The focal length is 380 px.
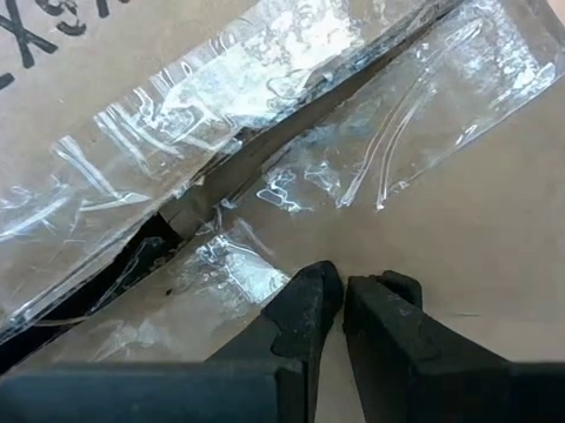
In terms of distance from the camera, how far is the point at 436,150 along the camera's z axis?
0.12 meters

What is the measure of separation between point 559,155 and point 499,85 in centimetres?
3.0

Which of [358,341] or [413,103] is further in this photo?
[413,103]

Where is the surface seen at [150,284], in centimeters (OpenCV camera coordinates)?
(-3.7, 2.1, 10.8)

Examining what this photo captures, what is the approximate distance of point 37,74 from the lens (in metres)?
0.10

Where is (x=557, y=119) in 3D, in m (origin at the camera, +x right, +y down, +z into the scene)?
(0.088, -0.030, 0.119)

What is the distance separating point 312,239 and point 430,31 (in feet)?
0.24

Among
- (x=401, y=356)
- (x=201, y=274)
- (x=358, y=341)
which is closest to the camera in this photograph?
(x=401, y=356)

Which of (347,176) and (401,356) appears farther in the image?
(347,176)

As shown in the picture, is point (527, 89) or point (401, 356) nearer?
point (401, 356)

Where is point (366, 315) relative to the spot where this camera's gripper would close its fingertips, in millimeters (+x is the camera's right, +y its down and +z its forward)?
(3, 2, -30)

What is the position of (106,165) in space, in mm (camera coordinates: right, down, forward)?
(-44, -12, 98)

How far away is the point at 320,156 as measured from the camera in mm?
114

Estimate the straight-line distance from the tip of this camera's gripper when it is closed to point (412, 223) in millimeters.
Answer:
31

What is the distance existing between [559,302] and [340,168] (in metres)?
0.08

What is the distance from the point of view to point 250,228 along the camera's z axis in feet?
0.37

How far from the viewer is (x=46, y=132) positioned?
0.10 m

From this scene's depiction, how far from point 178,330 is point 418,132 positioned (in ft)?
0.30

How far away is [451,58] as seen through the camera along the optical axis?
0.384 ft

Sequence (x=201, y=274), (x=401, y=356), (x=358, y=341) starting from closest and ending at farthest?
(x=401, y=356) < (x=358, y=341) < (x=201, y=274)

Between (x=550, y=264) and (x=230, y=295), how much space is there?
0.10m

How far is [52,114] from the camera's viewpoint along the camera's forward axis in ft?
0.32

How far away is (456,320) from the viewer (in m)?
0.11

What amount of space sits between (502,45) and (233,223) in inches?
3.99

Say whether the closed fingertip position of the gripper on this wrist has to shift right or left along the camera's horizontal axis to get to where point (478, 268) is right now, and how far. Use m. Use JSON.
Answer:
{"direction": "right", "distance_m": 0.046}

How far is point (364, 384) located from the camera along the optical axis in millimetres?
83
